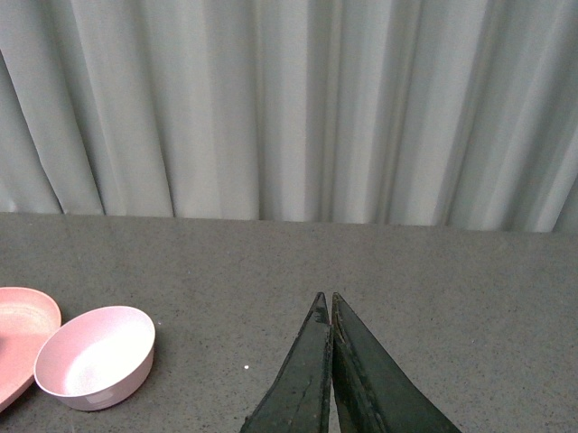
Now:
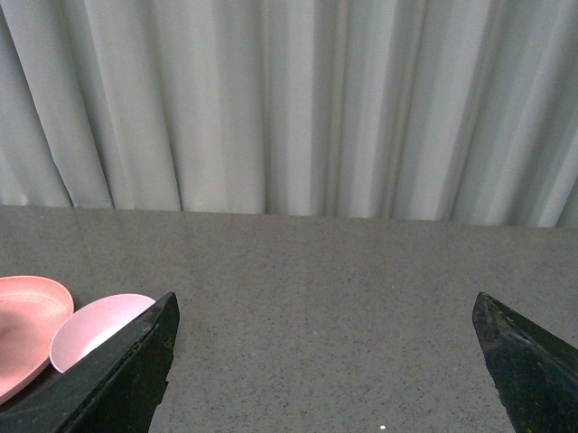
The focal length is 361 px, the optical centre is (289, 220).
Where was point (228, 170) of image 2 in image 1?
[222, 175]
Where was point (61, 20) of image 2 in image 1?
[48, 22]
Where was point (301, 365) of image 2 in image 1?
hidden
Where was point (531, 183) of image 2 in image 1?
[528, 187]
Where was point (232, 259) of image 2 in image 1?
[225, 267]
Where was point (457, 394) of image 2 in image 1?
[455, 408]
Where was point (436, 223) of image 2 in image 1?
[433, 228]
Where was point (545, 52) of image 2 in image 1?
[541, 56]
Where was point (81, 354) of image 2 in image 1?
[68, 371]
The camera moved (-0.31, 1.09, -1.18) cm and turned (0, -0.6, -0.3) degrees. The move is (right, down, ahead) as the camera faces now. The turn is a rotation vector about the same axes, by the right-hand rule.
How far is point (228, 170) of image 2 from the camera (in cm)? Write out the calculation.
Same point in image 1: (222, 175)
Lens distortion: small
Corrected for the turn = (222, 175) rotated by (0, 0.6, 0.3) degrees = (226, 175)
Parallax in y = 175 - 170 = 5 px, too small to triangulate
Depth ~ 69.4 cm
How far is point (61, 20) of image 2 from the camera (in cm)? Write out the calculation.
Same point in image 1: (48, 22)
Lens distortion: small
Corrected for the turn = (48, 22) rotated by (0, 0.6, 0.3) degrees = (54, 22)
Parallax in x = 54 - 61 = -7 px, too small to triangulate
Depth ~ 57.6 cm
